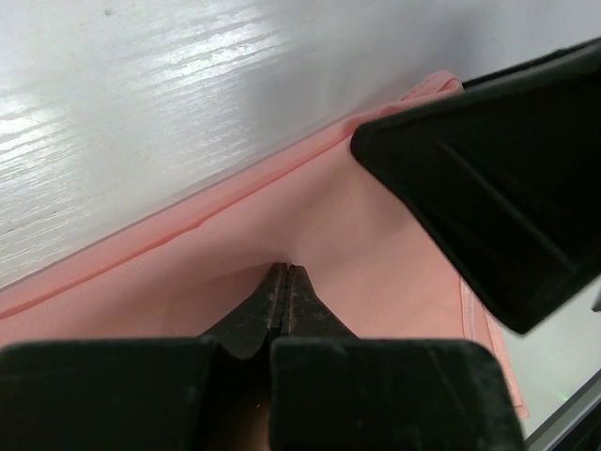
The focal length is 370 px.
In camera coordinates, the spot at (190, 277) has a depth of 130 mm.
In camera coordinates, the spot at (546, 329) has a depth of 273 mm.
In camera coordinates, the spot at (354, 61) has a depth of 144 mm.
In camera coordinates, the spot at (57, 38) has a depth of 101 mm.
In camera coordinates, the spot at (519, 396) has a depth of 278 mm.
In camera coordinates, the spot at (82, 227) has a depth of 116 mm.
